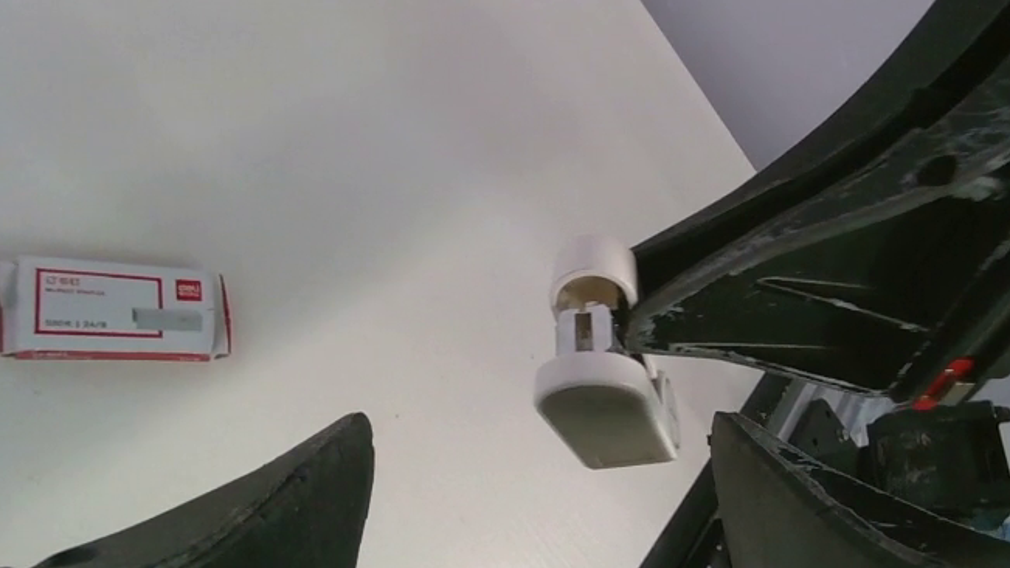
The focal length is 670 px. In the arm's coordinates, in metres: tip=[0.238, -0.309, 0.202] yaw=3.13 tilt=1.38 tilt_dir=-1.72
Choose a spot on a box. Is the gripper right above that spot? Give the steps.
Box: at (83, 309)
Where the gripper would land: (286, 548)
Error right in the picture ≈ -0.097 m
Error up in the picture ≈ 0.078 m
Picture right, in the arm's axes = (cos(yaw), sin(yaw)) = (cos(3.13), sin(3.13)) = (-1.000, 0.012)
Picture up, in the arm's axes = (-sin(yaw), cos(yaw)) = (-0.012, -1.000)
Move = error right * picture right + error up * picture up = -0.097 * (-1.000, 0.012) + 0.078 * (-0.012, -1.000) = (0.096, -0.079) m
Goal = tip + move = (0.238, -0.309) + (0.096, -0.079) = (0.334, -0.388) m
Distance to move = sqrt(0.096^2 + (-0.079)^2) = 0.124 m
Lined up (within 0.02 m)? 0.124 >= 0.02, so no
